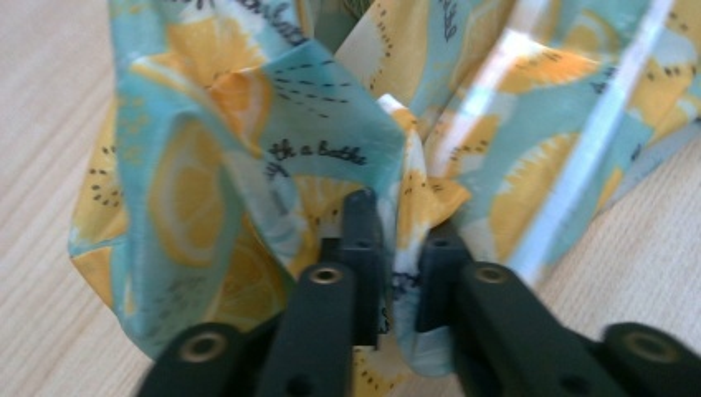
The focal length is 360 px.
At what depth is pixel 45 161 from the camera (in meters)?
0.159

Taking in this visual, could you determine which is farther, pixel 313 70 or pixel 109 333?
pixel 109 333

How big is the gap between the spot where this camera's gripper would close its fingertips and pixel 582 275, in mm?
69

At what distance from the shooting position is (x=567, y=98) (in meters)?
0.105

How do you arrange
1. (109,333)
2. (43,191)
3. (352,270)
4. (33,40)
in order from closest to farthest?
1. (352,270)
2. (109,333)
3. (43,191)
4. (33,40)

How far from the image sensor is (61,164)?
0.515ft

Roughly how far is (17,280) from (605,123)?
8.75 inches

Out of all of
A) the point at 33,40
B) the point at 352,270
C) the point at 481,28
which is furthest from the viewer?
the point at 33,40

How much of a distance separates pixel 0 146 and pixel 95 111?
48mm

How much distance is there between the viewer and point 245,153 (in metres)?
0.079

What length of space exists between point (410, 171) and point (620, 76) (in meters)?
0.089

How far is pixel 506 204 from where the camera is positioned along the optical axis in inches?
3.70

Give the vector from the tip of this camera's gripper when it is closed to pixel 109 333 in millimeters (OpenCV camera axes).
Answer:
(-100, 43, 19)

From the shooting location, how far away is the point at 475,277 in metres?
0.069

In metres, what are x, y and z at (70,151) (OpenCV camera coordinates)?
(-0.125, -0.021, 0.158)

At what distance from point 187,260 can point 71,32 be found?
0.174 m

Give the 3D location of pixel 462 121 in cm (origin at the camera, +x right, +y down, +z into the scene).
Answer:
(3.3, -2.3, 10.6)

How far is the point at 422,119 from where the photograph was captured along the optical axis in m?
0.107

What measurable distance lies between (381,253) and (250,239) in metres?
0.032

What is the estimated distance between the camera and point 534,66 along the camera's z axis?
10.6cm

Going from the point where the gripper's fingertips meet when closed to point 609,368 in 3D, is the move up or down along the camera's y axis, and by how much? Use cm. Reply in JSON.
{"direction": "down", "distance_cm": 1.8}

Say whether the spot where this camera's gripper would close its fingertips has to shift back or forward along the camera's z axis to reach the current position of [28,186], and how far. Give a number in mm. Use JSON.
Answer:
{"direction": "forward", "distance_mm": 43}

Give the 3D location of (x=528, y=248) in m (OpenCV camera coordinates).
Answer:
(0.046, 0.013, 0.093)

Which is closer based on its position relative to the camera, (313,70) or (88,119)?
(313,70)

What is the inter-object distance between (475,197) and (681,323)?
79 mm

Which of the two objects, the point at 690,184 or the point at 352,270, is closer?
the point at 352,270

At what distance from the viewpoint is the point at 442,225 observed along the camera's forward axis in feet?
0.286
